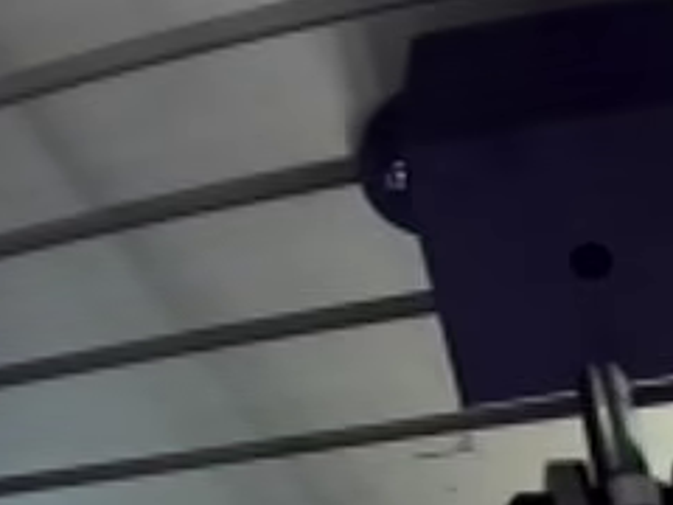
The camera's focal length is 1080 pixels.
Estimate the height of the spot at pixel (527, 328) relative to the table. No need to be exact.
Roughly 7 cm
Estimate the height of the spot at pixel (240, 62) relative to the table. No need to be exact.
Roughly 0 cm
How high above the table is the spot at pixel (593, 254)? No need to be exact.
Roughly 6 cm
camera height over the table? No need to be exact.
Roughly 28 cm
